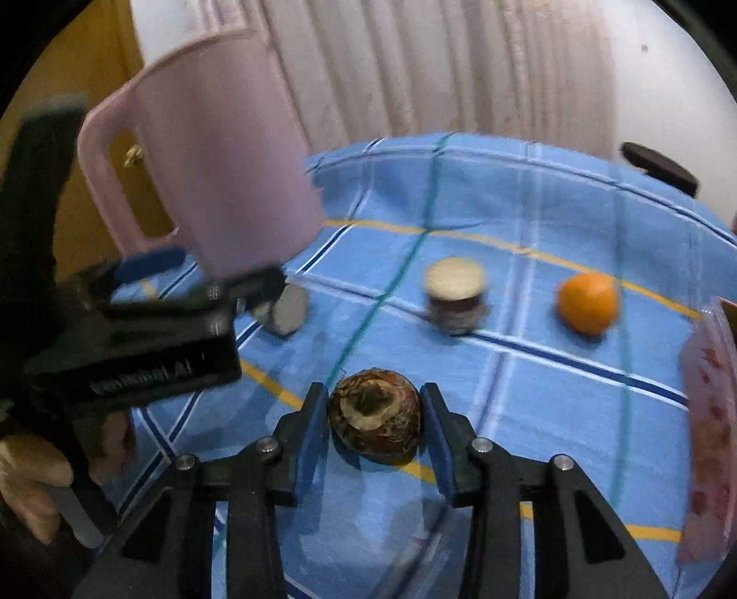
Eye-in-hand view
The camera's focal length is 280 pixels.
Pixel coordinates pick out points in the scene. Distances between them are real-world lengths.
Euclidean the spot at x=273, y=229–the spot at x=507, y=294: 7.2 inches
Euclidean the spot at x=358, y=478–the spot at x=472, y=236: 6.9 inches
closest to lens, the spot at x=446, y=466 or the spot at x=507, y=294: the spot at x=446, y=466
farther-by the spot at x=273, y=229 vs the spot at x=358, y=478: 4.1 inches
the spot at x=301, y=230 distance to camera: 9.2 inches
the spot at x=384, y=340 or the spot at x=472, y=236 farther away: the spot at x=472, y=236
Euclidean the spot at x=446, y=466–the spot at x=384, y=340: 3.5 inches
